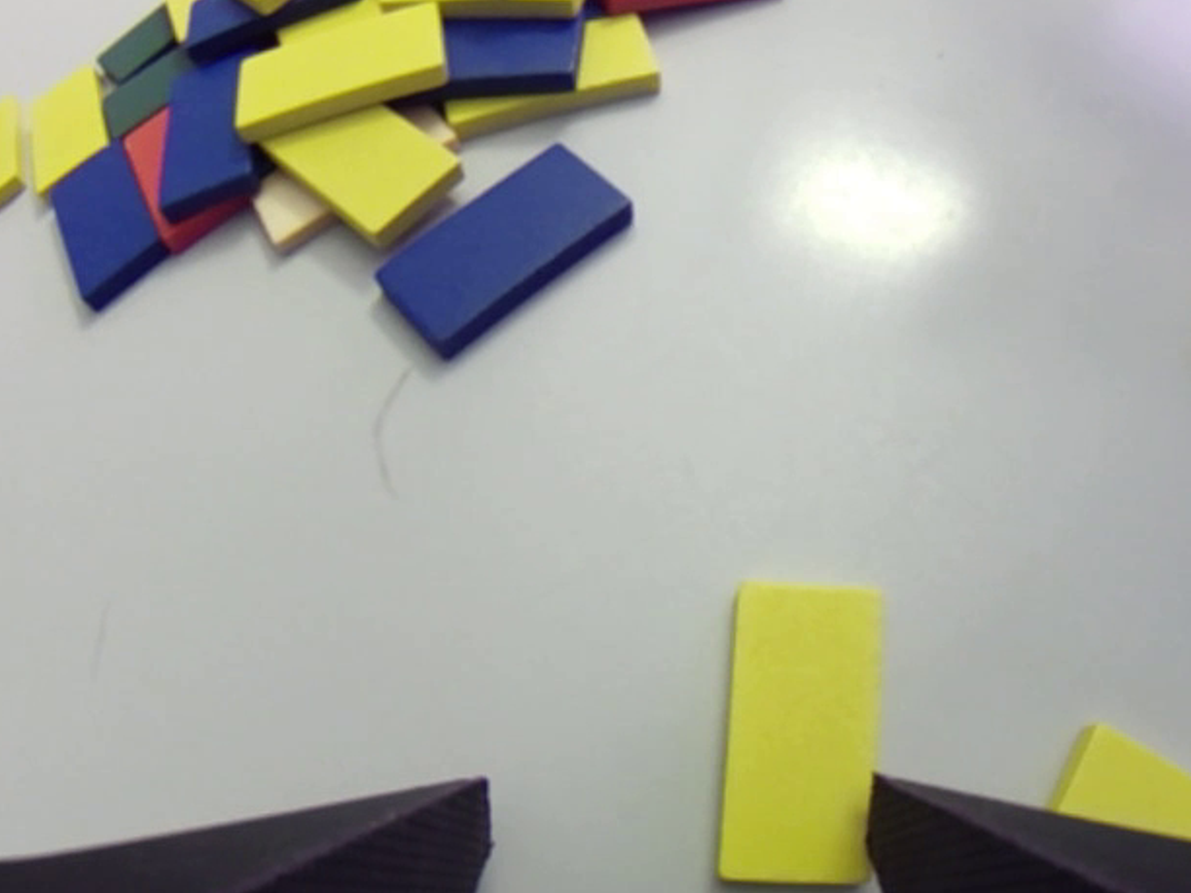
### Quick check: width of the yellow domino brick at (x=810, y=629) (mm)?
Roughly 21 millimetres.

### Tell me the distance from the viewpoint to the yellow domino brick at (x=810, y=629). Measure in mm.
That's 125 millimetres.

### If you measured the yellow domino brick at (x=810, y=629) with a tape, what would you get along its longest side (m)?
Somewhere around 0.042 metres.

